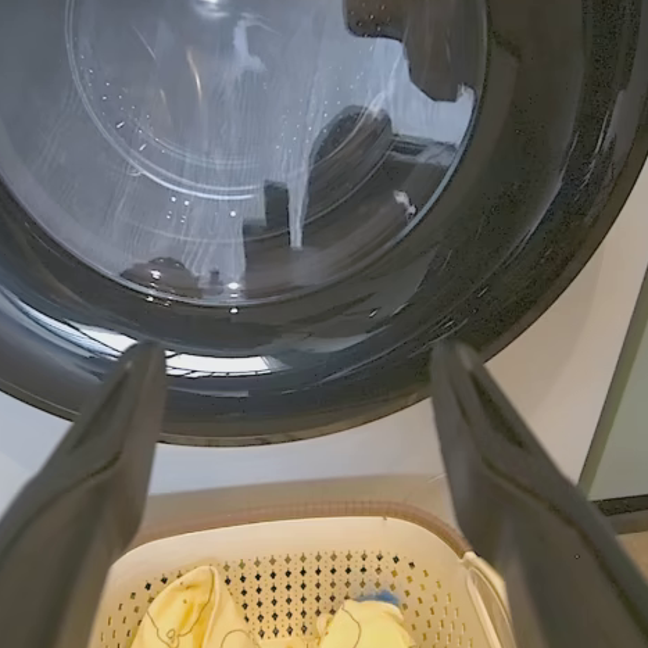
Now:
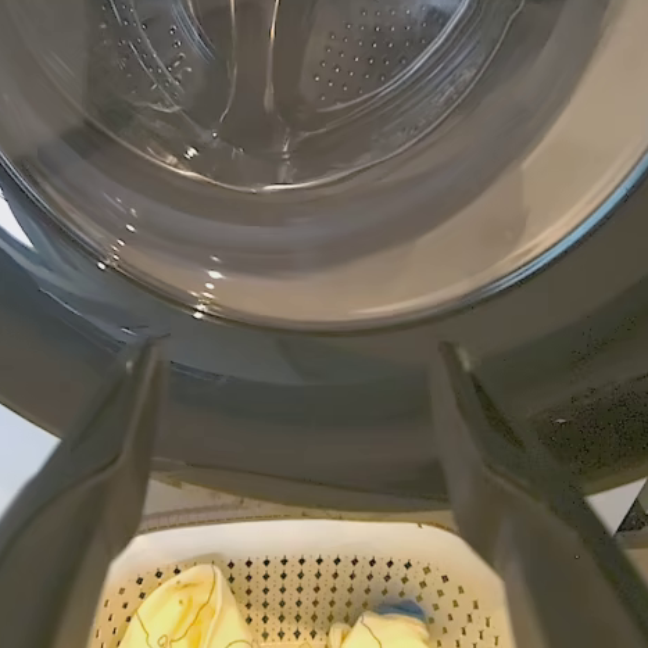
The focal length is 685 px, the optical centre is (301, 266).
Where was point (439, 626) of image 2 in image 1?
[411, 610]
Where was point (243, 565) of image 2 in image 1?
[237, 567]
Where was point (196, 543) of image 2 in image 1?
[195, 548]
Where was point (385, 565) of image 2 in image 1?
[360, 558]
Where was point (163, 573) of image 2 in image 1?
[167, 578]
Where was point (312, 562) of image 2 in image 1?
[297, 560]
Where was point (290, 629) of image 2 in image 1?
[283, 625]
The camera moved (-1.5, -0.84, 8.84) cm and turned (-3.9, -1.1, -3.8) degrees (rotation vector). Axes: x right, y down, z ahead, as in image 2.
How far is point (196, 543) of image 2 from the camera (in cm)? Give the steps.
Same point in image 1: (195, 548)
Lens distortion: small
With the camera's turn undone = (195, 548) rotated by (3.9, 1.1, 3.8) degrees = (194, 487)
Parallax in y = 487 - 543 = -56 px
Pixels from centre = 487 - 266 = 221 px
Depth = (focal length × move down - pixels from centre × move ahead) / parallax = (685 × (-0.84) - 221 × 8.84) / (-56) = (-575.4 - 1953.64) / (-56) = -2529.04 / (-56) = 45.2 cm
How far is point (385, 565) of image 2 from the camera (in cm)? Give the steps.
Same point in image 1: (360, 558)
Lens distortion: small
With the camera's turn undone = (360, 558) rotated by (3.9, 1.1, 3.8) degrees = (354, 508)
Parallax in y = 508 - 565 = -57 px
Pixels from centre = 508 - 266 = 242 px
Depth = (focal length × move down - pixels from centre × move ahead) / parallax = (685 × (-0.84) - 242 × 8.84) / (-57) = (-575.4 - 2139.28) / (-57) = -2714.68 / (-57) = 47.6 cm
